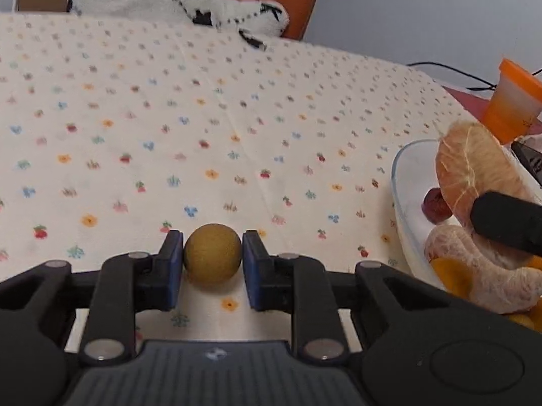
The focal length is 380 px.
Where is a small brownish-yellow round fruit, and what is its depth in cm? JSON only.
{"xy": [212, 256], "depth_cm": 14.4}
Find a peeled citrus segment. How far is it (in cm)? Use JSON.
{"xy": [471, 166], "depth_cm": 13.3}
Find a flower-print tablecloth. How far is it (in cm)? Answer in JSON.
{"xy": [97, 136], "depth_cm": 22.9}
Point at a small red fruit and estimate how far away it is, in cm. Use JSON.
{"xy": [433, 204], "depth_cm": 22.3}
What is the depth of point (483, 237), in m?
0.12
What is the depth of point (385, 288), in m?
0.08
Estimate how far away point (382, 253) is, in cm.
20.3
